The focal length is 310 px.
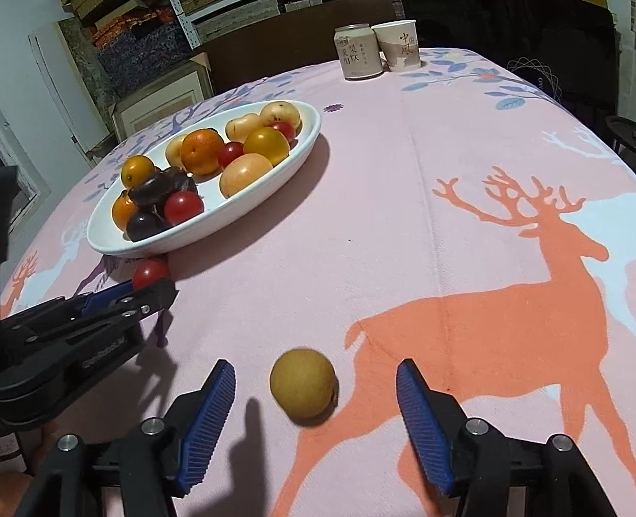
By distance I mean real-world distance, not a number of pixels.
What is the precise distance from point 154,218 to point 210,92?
126.8 cm

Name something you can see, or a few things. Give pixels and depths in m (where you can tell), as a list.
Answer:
- paper cup (399, 46): 0.389 m
- drink can (358, 52): 0.398 m
- small yellow-brown fruit (304, 385): 0.105 m
- white plate (305, 142)
- loose red tomato (151, 272): 0.192 m

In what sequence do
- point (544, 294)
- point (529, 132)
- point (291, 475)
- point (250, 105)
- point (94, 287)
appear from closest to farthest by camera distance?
1. point (291, 475)
2. point (544, 294)
3. point (529, 132)
4. point (94, 287)
5. point (250, 105)

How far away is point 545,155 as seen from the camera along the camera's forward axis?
193 millimetres

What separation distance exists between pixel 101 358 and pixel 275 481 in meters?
0.089

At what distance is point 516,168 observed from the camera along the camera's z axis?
19.4 cm

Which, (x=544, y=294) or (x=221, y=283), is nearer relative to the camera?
(x=544, y=294)

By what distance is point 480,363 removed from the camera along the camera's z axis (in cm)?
11.6

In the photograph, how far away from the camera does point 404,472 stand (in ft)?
0.312

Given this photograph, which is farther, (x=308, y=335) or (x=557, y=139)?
(x=557, y=139)

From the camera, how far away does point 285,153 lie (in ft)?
0.831

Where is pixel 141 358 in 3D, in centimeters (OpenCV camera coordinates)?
(-11.4, 6.2, 17.0)

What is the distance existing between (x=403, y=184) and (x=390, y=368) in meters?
0.135

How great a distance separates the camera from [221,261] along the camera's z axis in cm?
21.1

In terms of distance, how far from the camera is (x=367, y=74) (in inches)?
16.74

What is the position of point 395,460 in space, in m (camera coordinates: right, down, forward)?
(0.030, 0.077, 0.100)

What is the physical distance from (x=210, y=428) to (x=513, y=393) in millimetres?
116

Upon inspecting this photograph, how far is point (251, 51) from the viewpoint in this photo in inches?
44.10
